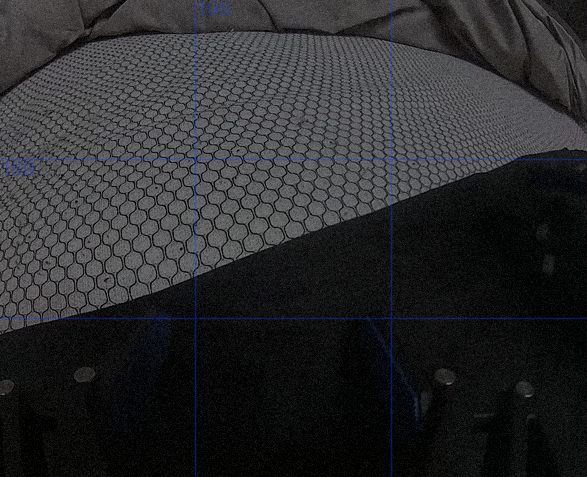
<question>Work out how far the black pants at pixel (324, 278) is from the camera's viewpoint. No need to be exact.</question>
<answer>149 mm.</answer>
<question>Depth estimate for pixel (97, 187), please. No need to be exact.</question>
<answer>156 mm.</answer>
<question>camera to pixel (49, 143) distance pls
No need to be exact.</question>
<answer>174 mm.</answer>
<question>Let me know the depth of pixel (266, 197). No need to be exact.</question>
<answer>170 mm.</answer>
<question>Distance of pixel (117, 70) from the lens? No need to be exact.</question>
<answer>245 mm.</answer>
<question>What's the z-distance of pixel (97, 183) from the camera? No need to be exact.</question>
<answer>158 mm.</answer>
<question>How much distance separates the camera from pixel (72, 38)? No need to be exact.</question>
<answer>261 mm.</answer>
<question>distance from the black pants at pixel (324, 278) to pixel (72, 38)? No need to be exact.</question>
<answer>438 mm.</answer>
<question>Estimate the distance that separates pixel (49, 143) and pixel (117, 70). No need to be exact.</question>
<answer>125 mm.</answer>
